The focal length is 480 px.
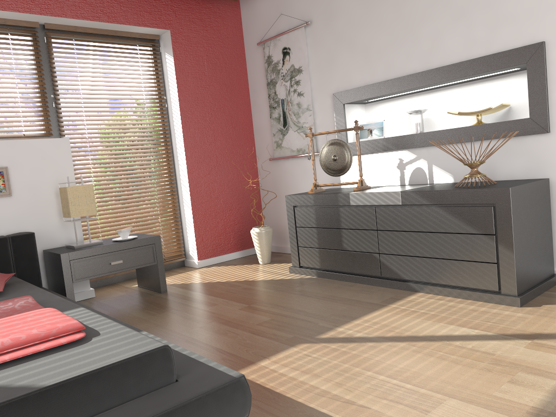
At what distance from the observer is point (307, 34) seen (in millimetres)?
4053

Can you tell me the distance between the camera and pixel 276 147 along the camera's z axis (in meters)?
4.51

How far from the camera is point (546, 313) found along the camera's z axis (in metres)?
2.30

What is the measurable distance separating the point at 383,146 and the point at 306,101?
2.93ft

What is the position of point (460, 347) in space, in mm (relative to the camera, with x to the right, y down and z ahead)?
(762, 582, 2013)

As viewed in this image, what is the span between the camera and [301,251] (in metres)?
3.64

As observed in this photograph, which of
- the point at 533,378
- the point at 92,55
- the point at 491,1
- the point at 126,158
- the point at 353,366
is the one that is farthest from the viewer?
the point at 126,158

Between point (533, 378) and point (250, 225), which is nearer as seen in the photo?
point (533, 378)

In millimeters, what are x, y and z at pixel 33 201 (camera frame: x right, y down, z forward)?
(-1710, -51, 3374)

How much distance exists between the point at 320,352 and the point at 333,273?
1.30 metres

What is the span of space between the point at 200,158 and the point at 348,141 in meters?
1.37

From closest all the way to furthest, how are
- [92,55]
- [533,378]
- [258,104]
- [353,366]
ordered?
[533,378]
[353,366]
[92,55]
[258,104]

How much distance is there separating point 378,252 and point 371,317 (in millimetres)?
657

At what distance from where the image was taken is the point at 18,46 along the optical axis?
362 cm

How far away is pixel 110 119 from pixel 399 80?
2.34 metres

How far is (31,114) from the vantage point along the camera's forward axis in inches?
143

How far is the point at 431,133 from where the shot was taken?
10.8ft

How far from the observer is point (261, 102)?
4611 millimetres

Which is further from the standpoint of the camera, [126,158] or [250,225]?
[250,225]

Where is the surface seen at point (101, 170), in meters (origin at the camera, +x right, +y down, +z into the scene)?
(-1.45, -0.31, 3.96)

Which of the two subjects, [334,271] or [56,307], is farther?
[334,271]

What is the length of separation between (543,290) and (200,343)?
6.08ft

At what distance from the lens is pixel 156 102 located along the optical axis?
4289mm
